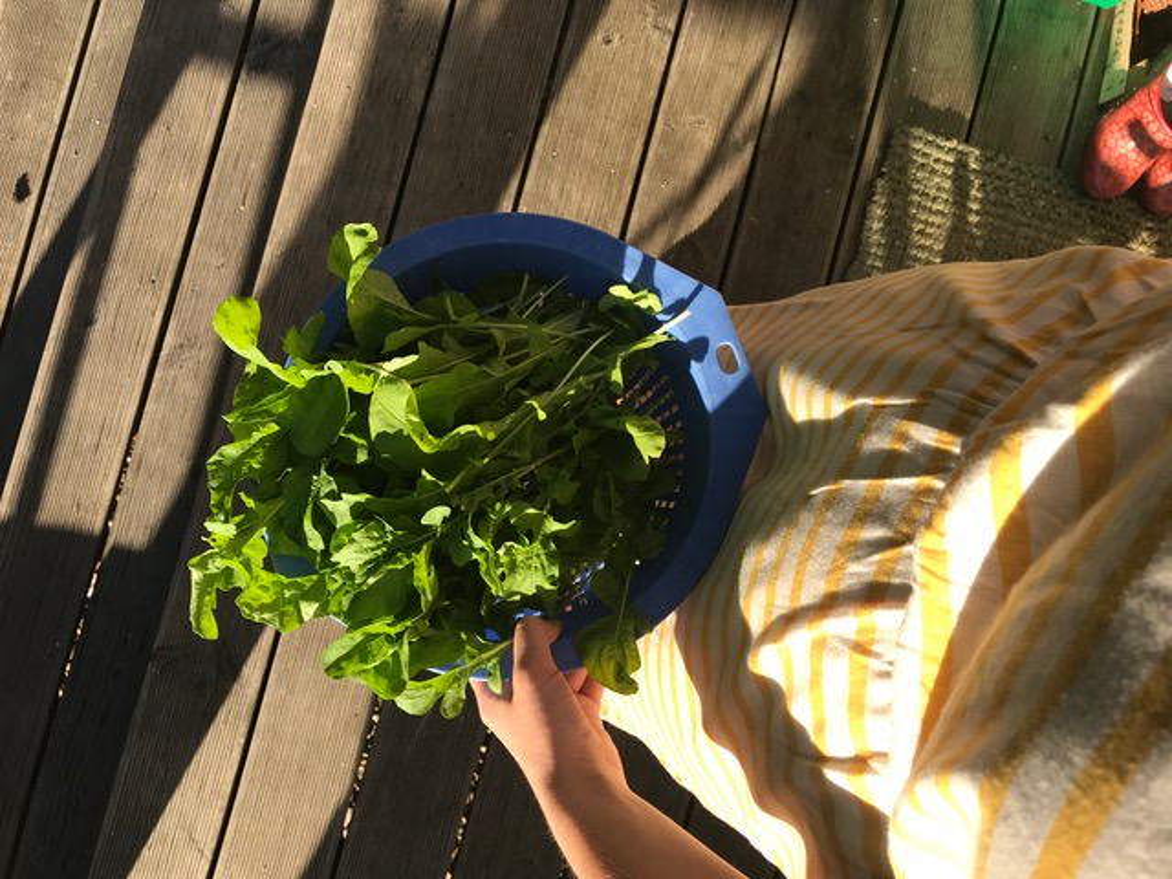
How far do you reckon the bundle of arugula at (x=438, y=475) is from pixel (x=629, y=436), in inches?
4.5 inches

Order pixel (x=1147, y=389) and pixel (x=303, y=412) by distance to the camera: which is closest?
Pixel (x=1147, y=389)

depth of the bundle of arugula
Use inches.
28.2 inches

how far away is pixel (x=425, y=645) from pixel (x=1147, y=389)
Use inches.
15.1 inches

